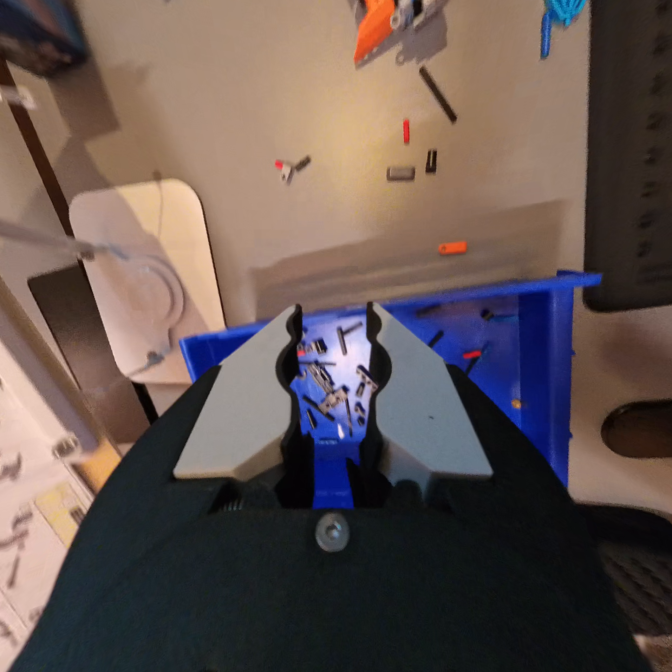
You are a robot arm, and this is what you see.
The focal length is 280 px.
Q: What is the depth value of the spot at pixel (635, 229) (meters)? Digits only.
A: 0.212
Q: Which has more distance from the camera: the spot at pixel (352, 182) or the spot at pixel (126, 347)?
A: spot at pixel (126, 347)
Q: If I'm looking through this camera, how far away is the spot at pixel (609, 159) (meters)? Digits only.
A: 0.207
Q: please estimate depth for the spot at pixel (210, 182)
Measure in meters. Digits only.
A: 0.281
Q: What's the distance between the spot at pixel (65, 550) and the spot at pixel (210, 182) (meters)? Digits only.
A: 0.309
